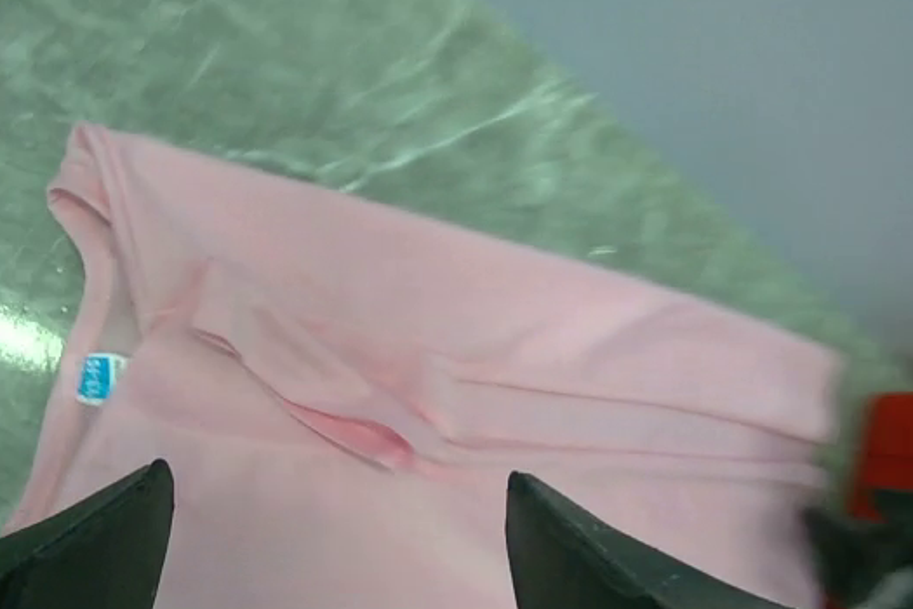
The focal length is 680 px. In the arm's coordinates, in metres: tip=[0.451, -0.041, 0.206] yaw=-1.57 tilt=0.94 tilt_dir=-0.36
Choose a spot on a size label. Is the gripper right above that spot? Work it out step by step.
Size label: at (101, 368)
Going straight down, the gripper lands at: (171, 429)
Error right in the image ≈ -0.032 m
Error up in the image ≈ 0.029 m
Image right, in the arm's axes = (cos(yaw), sin(yaw)) = (cos(-1.57), sin(-1.57)) = (0.001, -1.000)
Image up, in the arm's axes = (-sin(yaw), cos(yaw)) = (1.000, 0.001)
Move = error right · image right + error up · image up = -0.032 · (0.001, -1.000) + 0.029 · (1.000, 0.001) = (0.029, 0.032) m
New position = tip + move = (0.451, -0.041) + (0.029, 0.032) = (0.480, -0.009) m
Length of the move = √(0.029² + 0.032²) = 0.043 m
Lined up (within 0.02 m)? 0.043 ≥ 0.02, so no
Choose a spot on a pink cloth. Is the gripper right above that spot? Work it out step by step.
Pink cloth: at (350, 364)
Going straight down, the gripper lands at: (171, 429)
Error right in the image ≈ 0.097 m
Error up in the image ≈ 0.034 m
Image right, in the arm's axes = (cos(yaw), sin(yaw)) = (cos(-1.57), sin(-1.57)) = (0.001, -1.000)
Image up, in the arm's axes = (-sin(yaw), cos(yaw)) = (1.000, 0.001)
Move = error right · image right + error up · image up = 0.097 · (0.001, -1.000) + 0.034 · (1.000, 0.001) = (0.034, -0.097) m
New position = tip + move = (0.451, -0.041) + (0.034, -0.097) = (0.485, -0.138) m
Length of the move = √(0.034² + (-0.097)²) = 0.103 m
Lined up (within 0.02 m)? 0.103 ≥ 0.02, so no
